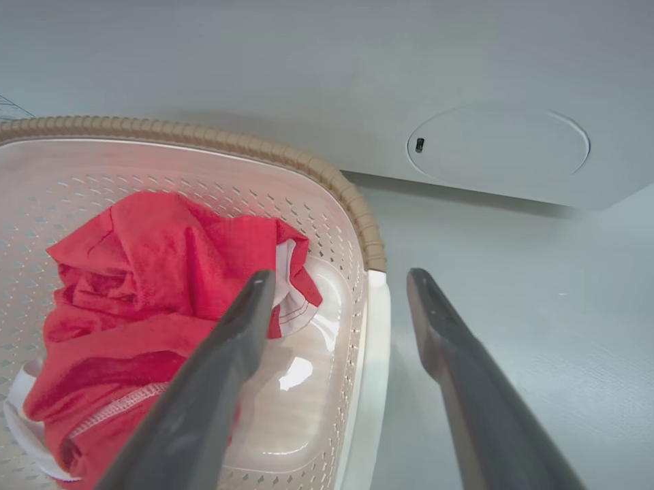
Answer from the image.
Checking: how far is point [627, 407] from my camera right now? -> 21.8 cm
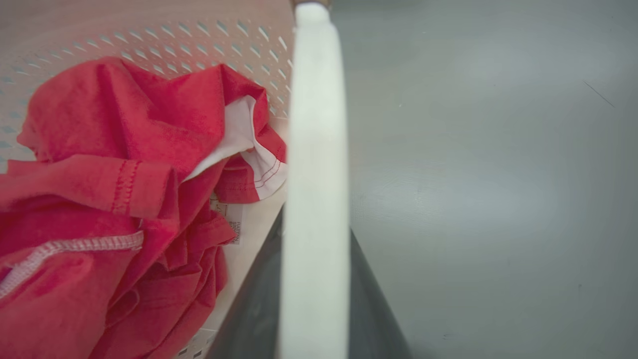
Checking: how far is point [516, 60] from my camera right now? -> 21.7 cm
